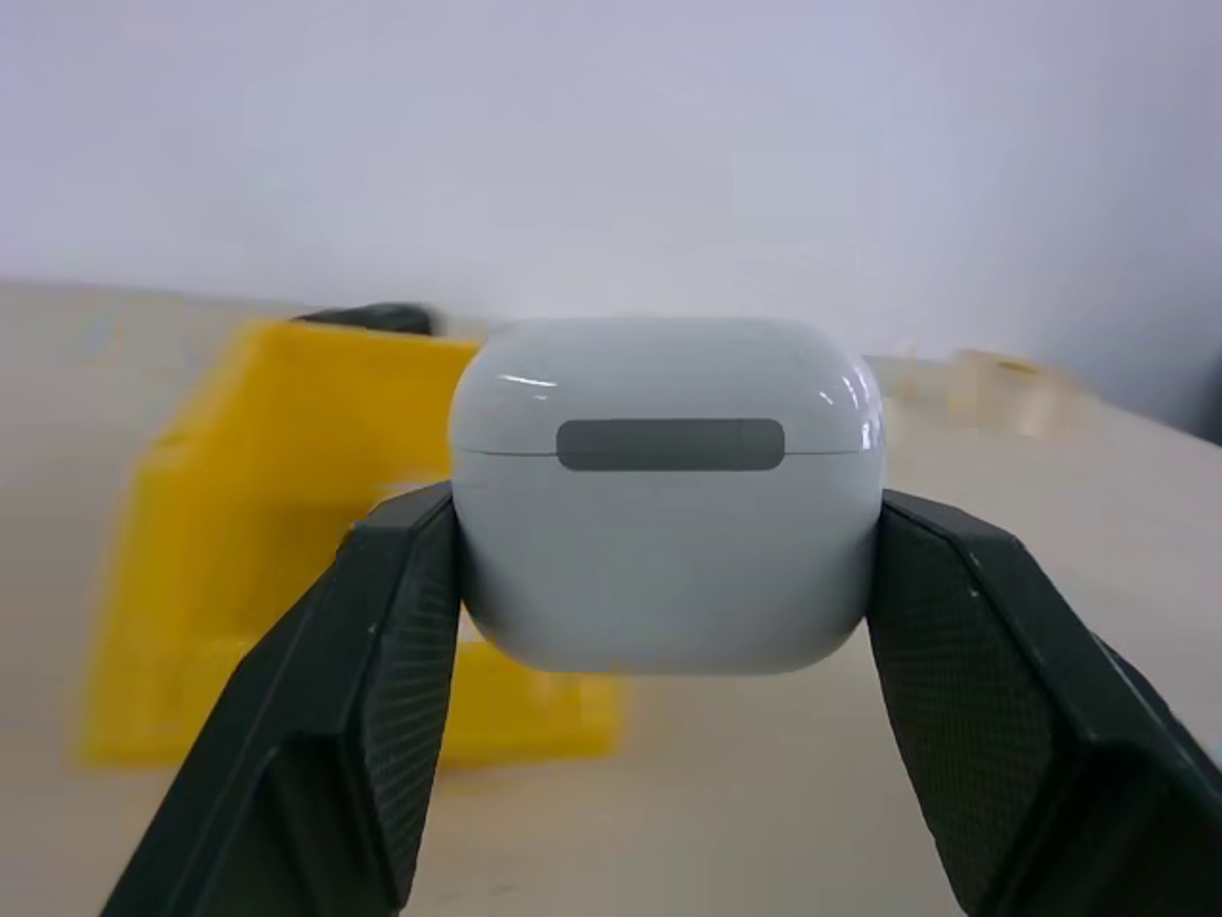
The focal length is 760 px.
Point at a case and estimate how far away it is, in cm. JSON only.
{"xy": [671, 488], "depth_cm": 8.6}
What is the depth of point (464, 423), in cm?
8.8
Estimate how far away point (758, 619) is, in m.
0.089
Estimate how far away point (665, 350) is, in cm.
8.5
